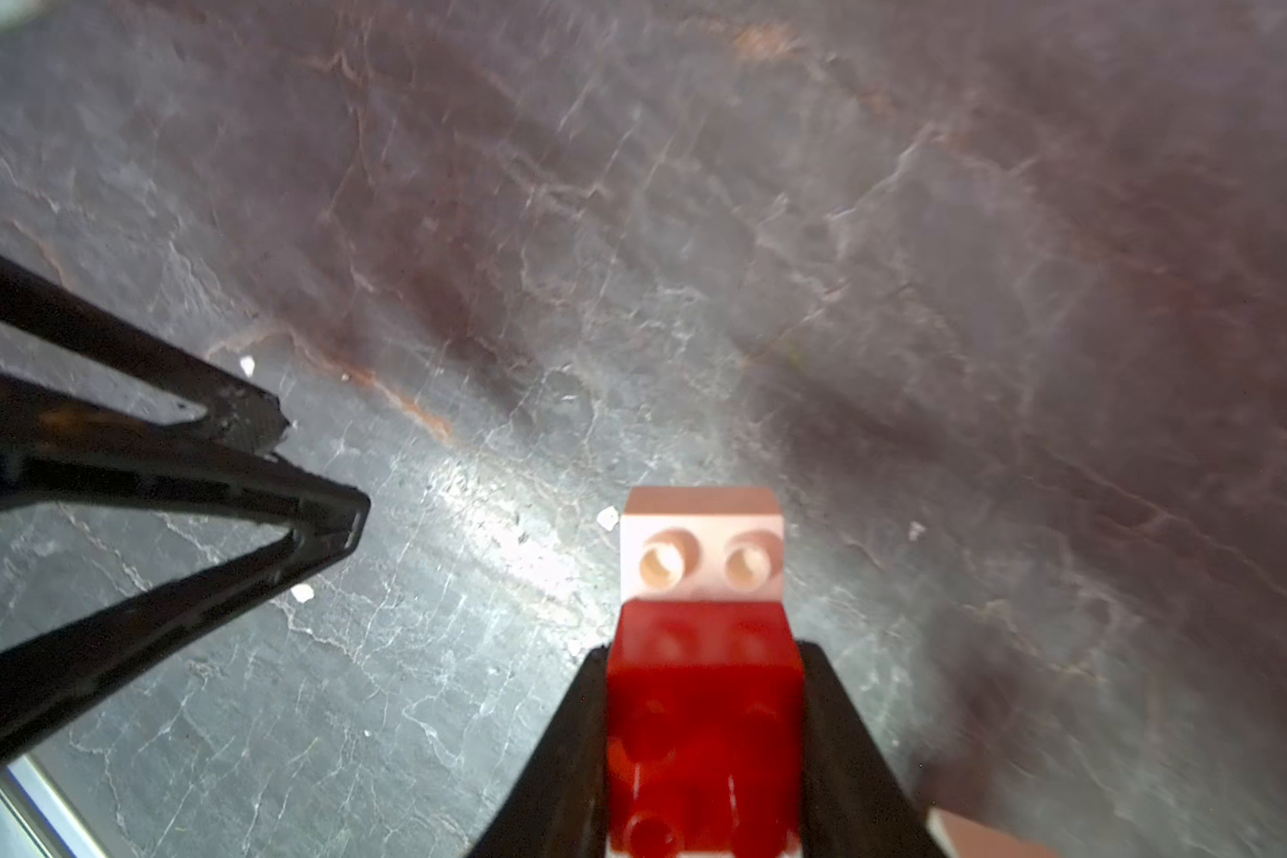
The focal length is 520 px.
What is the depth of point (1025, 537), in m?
0.17
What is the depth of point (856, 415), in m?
0.17
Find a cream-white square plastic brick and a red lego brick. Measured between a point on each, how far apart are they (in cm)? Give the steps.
Cream-white square plastic brick: pixel (697, 535), depth ≈ 9.9 cm
Red lego brick: pixel (703, 660), depth ≈ 8.3 cm
Difference across the image ≈ 1.4 cm
Depth difference = 9.9 − 8.3 = 1.6 cm
Straight-line distance = √(difference across the image² + depth difference²) = √(1.4² + 1.6²) = 2.1 cm
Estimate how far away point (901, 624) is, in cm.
17.4
